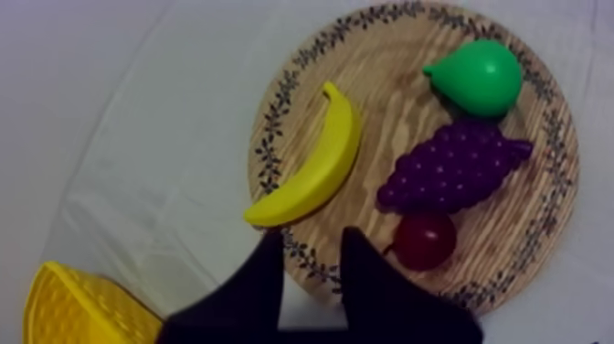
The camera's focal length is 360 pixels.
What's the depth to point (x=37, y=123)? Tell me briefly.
Around 399 mm.
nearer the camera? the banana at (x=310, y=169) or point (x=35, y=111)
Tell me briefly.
That would be the banana at (x=310, y=169).
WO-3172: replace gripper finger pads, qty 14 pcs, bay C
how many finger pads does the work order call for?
The work order calls for 14 pcs.
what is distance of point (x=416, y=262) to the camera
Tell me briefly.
280 mm or so.
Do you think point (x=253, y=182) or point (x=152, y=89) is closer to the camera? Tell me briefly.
Looks like point (x=253, y=182).
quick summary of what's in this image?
A dark gripper is over a round wood-grain plate holding a yellow banana, purple grapes, a green pear-shaped fruit and a small red fruit, with part of a yellow basket-like item at the lower left.
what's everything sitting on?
a pale, whitish surface
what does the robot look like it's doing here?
It looks like it's getting ready to pick up one of the toy fruits, though which one isn't clear.
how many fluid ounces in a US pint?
A US pint is 16 US fluid ounces.
